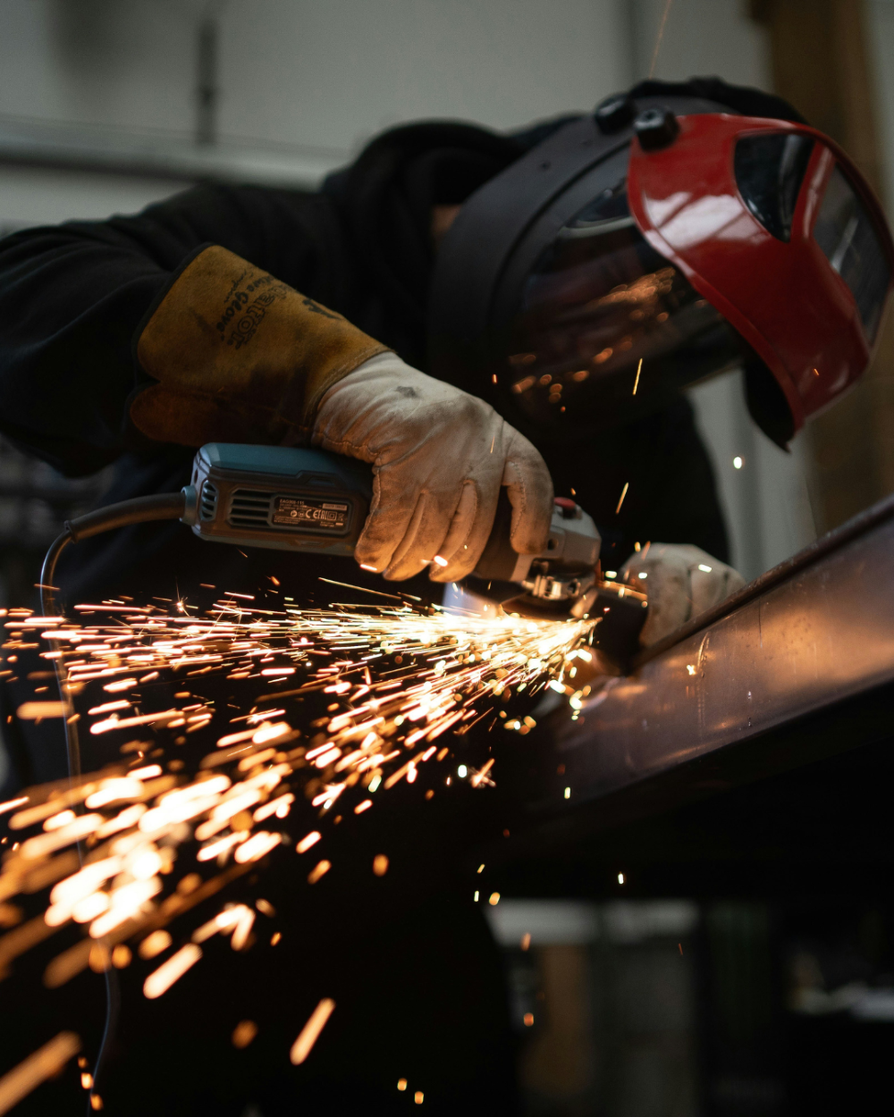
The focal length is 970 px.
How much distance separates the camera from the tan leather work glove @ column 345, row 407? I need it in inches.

Somewhere near 24.2 inches.

